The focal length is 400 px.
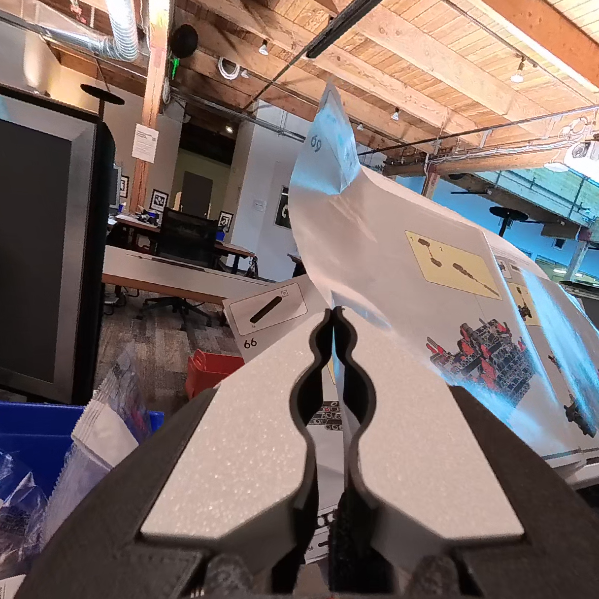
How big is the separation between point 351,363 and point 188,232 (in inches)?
141.70

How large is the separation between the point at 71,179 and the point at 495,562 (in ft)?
1.559

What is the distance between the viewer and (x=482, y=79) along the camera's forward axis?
16.172 ft

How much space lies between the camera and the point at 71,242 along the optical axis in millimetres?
440

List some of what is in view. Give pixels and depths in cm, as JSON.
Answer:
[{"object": "blue bin", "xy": [31, 422], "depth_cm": 32.1}, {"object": "instruction booklet", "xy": [440, 289], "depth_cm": 24.5}]

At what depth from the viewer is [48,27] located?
18.763ft

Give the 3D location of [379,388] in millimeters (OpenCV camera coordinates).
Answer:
(19, 23, 91)

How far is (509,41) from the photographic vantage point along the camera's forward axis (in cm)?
417.8

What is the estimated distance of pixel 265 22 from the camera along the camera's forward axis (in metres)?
5.244

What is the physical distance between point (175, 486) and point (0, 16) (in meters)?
7.203

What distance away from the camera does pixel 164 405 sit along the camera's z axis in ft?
7.085

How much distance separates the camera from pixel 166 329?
3534 mm

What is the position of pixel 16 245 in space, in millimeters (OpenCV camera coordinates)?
(-287, -46, 450)

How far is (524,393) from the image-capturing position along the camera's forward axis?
25.9 cm
